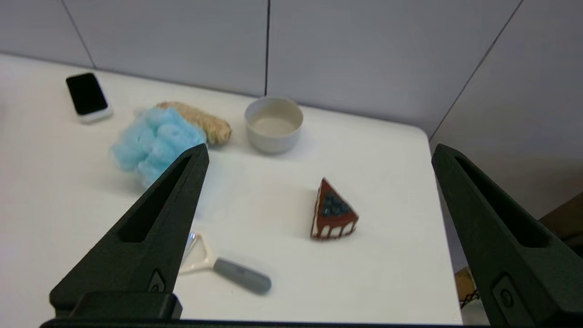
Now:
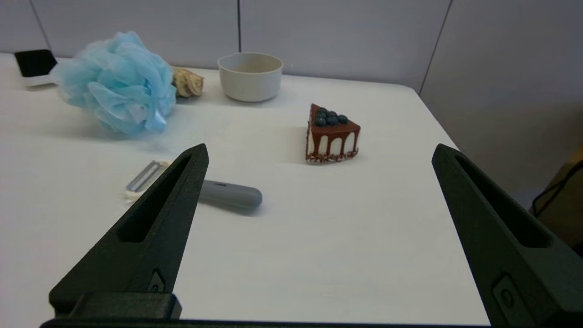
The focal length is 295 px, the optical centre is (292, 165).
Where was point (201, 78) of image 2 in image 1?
[228, 127]
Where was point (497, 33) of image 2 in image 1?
[522, 97]
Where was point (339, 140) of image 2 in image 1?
[339, 227]
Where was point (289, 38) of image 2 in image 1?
[313, 79]
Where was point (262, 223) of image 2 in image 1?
[269, 303]
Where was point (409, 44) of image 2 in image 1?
[431, 96]
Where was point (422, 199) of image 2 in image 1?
[397, 288]
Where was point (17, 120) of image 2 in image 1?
[78, 165]
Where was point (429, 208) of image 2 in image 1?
[400, 298]
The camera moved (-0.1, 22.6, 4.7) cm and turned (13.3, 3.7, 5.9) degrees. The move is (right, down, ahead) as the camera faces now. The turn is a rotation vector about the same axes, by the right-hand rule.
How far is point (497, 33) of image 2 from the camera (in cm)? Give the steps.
Same point in image 1: (522, 97)
Lens distortion: small
Without the rotation = (522, 97) rotated by (-13.3, -3.7, -5.9) degrees = (482, 148)
Disparity in y = 148 − 33 = 115 px
Pixels from centre = 148 − 165 = -17 px
Depth = (focal length × move down − pixels from centre × move ahead) ÷ disparity = (295 × 22.6 − (-17) × 4.7) ÷ 115 = (6667 − (-79.9)) ÷ 115 = 6746.9 ÷ 115 = 58.7 cm
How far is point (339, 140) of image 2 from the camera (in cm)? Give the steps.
Same point in image 1: (339, 227)
Lens distortion: small
Without the rotation = (339, 227) rotated by (-13.3, -3.7, -5.9) degrees = (333, 298)
Disparity in y = 298 − 140 = 158 px
Pixels from centre = 298 − 165 = 133 px
Depth = (focal length × move down − pixels from centre × move ahead) ÷ disparity = (295 × 22.6 − 133 × 4.7) ÷ 158 = (6667 − 625.1) ÷ 158 = 6041.9 ÷ 158 = 38.2 cm
